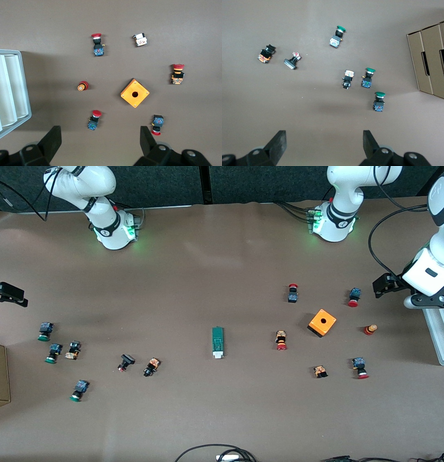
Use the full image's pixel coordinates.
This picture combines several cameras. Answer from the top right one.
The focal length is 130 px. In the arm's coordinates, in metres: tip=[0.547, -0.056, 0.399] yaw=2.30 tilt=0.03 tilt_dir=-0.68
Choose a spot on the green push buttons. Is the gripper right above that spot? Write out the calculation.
Green push buttons: at (369, 81)
Spot straight below the gripper: (333, 86)
Offset right in the picture ≈ 0.143 m
Offset up in the picture ≈ 0.022 m
Picture right, in the arm's axes = (cos(yaw), sin(yaw)) = (cos(2.30), sin(2.30)) = (-0.666, 0.746)
Picture up, in the arm's axes = (-sin(yaw), cos(yaw)) = (-0.746, -0.666)
Move = offset right * picture right + offset up * picture up = 0.143 * (-0.666, 0.746) + 0.022 * (-0.746, -0.666) = (-0.112, 0.092) m
Goal = tip + move = (0.547, -0.056) + (-0.112, 0.092) = (0.435, 0.036) m
Length of the move = sqrt((-0.112)^2 + 0.092^2) = 0.145 m
Lined up (within 0.02 m)? 0.145 >= 0.02, so no
